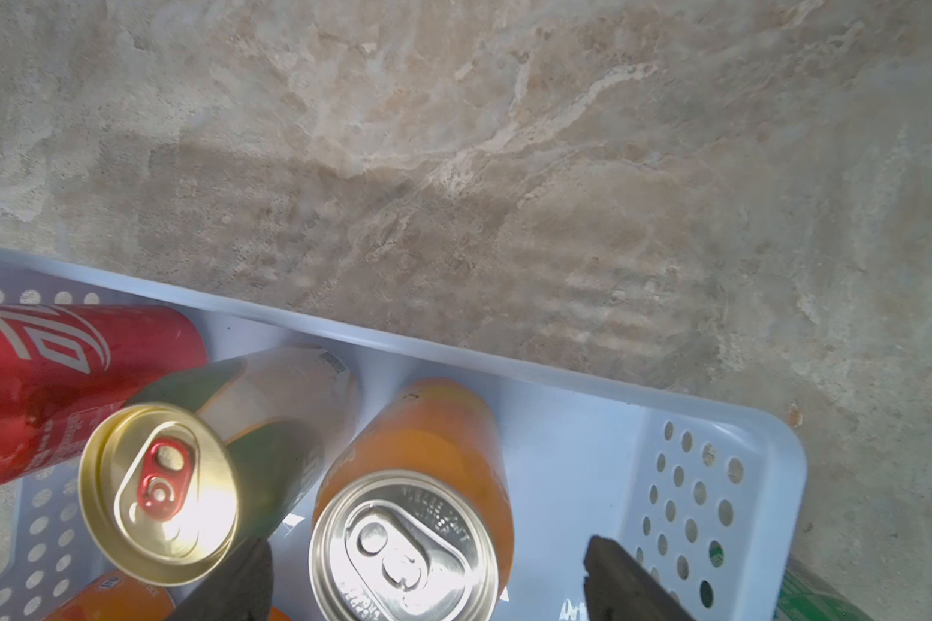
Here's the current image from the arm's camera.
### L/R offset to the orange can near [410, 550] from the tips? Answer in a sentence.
Seen from the wrist camera, the orange can near [410, 550] is offset from the fingertips by 0.5 centimetres to the left.

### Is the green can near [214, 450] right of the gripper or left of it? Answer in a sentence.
To center on the green can near [214, 450], the arm must translate left.

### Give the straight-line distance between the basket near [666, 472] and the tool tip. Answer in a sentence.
Right now, the basket is 14.4 centimetres from the gripper tips.

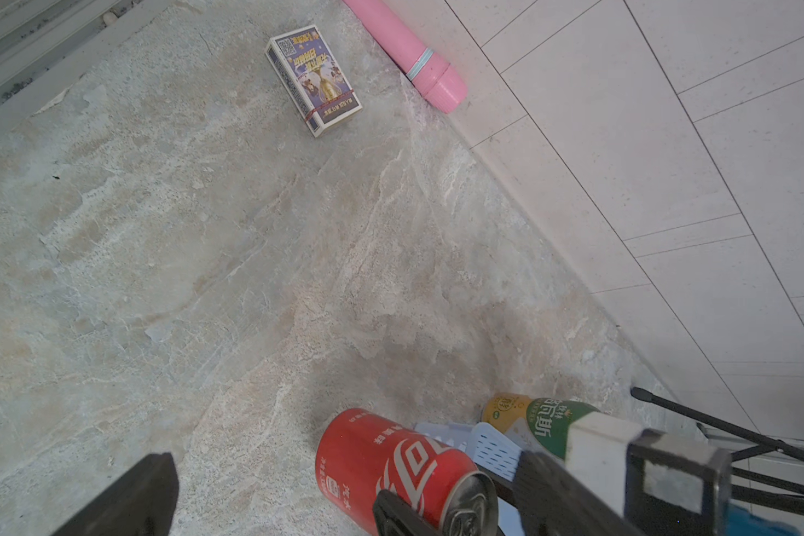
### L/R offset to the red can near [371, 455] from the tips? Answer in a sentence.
Seen from the wrist camera, the red can is offset from the fingertips by 1.6 centimetres to the right.

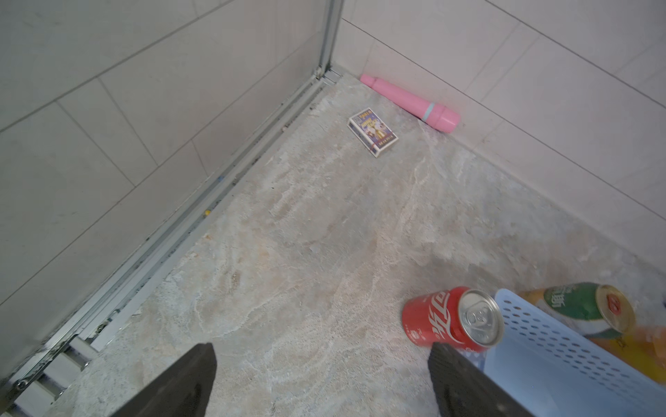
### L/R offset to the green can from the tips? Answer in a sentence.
Seen from the wrist camera, the green can is offset from the fingertips by 33.1 centimetres to the right.

